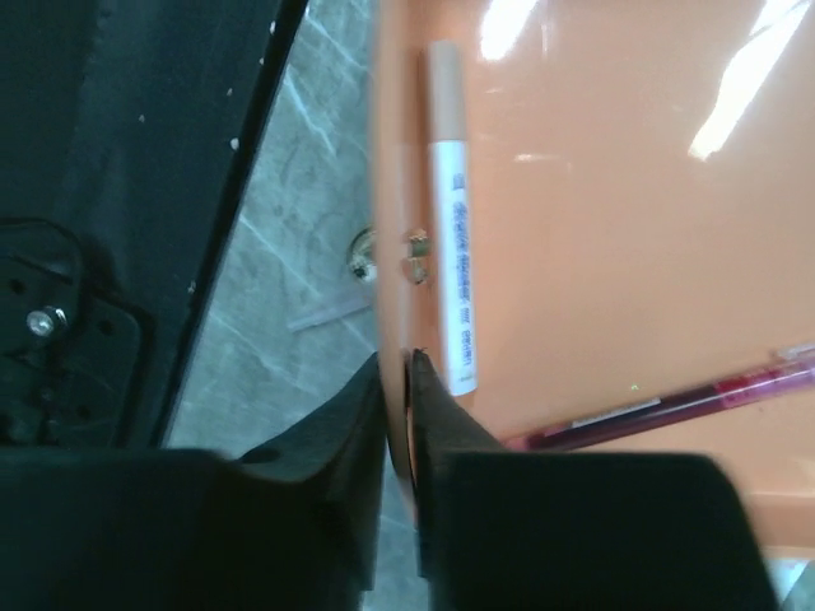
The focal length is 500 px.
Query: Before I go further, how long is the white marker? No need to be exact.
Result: I make the white marker about 115mm.
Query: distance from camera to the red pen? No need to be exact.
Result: Somewhere near 172mm.
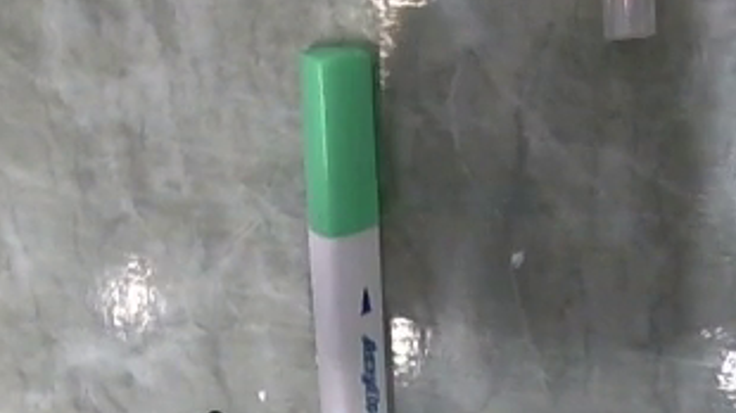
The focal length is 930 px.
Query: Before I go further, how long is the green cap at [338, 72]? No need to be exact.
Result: I make the green cap at [338, 72] about 32mm.
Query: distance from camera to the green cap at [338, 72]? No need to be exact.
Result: Somewhere near 152mm.
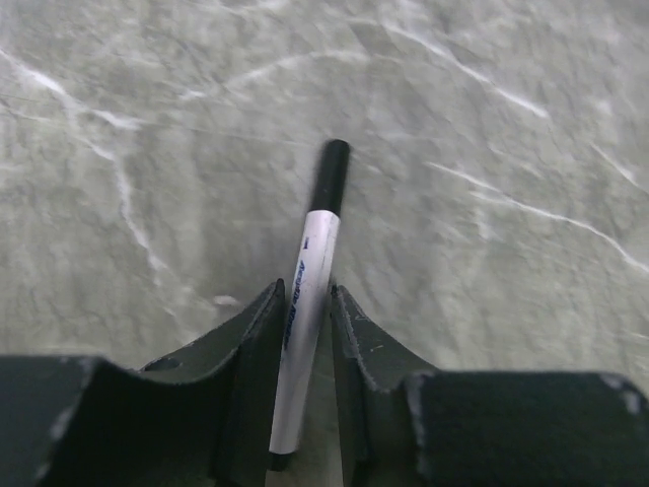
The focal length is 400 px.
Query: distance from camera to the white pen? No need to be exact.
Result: Somewhere near 148mm.
